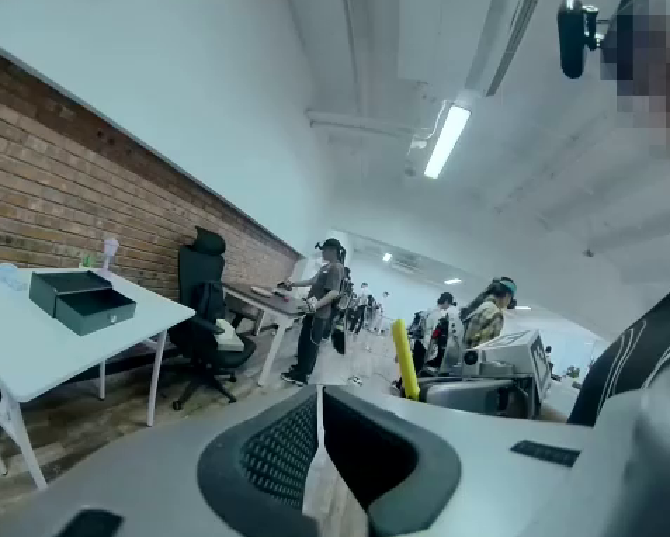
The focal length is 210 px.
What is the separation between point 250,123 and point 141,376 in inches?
79.64

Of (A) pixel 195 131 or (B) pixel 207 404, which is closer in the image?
(A) pixel 195 131

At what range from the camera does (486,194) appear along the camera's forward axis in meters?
3.154

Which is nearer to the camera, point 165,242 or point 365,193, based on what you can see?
point 165,242

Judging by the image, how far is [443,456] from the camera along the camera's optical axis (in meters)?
0.043

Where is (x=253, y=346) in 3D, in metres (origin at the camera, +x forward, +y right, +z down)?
(1.424, -0.596, 0.574)

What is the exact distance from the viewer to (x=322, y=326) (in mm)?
2298

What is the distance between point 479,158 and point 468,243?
1514mm

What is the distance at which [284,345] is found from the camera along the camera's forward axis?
2957 millimetres

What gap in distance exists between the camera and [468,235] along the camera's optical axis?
3.501m

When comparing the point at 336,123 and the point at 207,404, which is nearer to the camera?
the point at 207,404

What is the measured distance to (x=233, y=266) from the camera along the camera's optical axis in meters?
2.006

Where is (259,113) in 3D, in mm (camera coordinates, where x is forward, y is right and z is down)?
(1416, -570, -1240)

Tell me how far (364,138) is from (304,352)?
2885mm

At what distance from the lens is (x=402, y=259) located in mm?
4792

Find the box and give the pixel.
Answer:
(80, 300)

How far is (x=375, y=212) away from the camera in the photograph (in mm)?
3789

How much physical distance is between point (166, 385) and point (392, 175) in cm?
396.7
